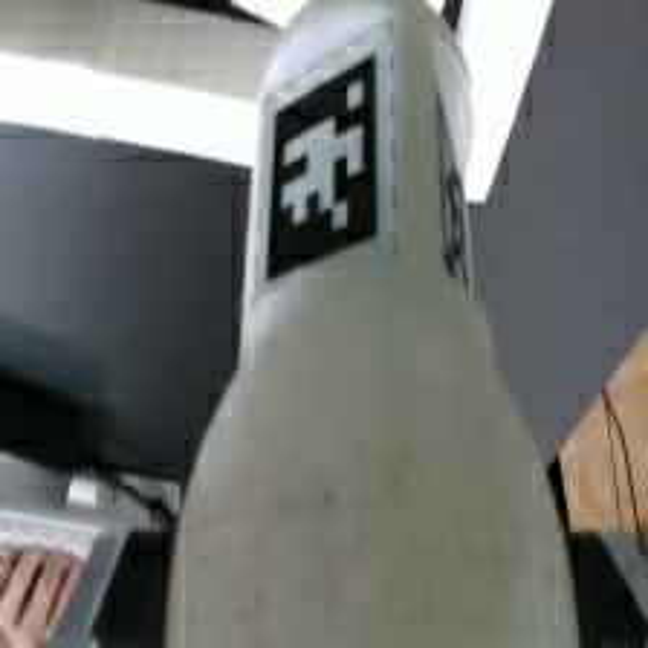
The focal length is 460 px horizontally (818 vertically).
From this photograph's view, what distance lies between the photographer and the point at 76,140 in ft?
0.780

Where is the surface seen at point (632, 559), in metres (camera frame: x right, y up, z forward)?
(0.056, -0.025, 0.084)

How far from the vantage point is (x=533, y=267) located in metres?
0.275

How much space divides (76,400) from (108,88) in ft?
0.761

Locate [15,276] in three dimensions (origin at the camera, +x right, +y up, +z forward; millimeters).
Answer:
(-199, 15, 292)

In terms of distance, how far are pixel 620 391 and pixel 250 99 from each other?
1.921 metres

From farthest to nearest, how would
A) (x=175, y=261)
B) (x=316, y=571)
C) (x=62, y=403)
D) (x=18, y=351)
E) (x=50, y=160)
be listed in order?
(x=62, y=403) → (x=18, y=351) → (x=175, y=261) → (x=50, y=160) → (x=316, y=571)

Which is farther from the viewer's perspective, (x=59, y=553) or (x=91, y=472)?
(x=59, y=553)

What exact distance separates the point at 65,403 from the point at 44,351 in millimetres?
43

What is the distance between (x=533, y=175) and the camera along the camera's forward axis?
0.789ft

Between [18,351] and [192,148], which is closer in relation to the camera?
[192,148]

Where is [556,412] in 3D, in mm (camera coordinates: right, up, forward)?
(175, -40, 353)

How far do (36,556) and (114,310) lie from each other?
0.224 m

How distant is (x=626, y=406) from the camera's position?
1.734m

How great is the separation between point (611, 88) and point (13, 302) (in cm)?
35.9

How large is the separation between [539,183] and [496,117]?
74mm

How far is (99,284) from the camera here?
0.294 m

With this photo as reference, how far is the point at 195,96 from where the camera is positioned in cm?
18.4

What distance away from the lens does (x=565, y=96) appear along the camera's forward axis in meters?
0.217

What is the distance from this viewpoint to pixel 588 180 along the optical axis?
24.2 centimetres

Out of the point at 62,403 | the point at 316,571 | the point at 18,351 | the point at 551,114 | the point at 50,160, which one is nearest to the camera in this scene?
the point at 316,571

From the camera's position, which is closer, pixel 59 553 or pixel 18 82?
pixel 18 82

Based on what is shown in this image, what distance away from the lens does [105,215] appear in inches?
10.38
